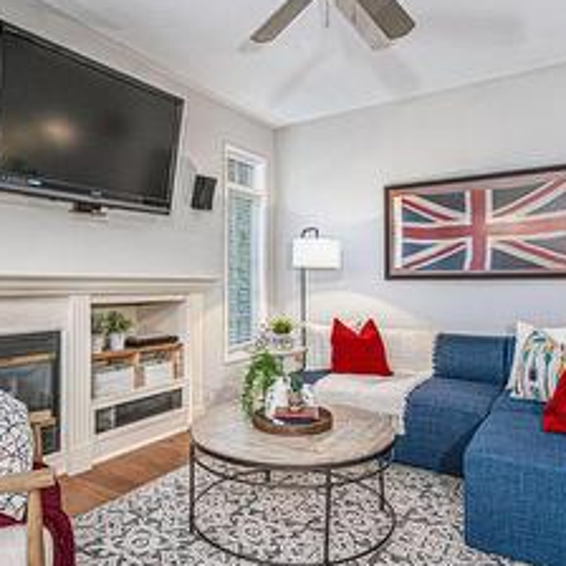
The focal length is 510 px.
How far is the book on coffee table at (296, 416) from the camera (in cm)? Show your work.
Edges: (273, 416), (319, 415)
Real size ≈ 21.0 cm
Size in pixels = √((319 − 273)² + (416 − 415)²) = 46 px
Depth = focal length × real size ÷ size in pixels = 510 × 21.0 ÷ 46 = 232.8 cm
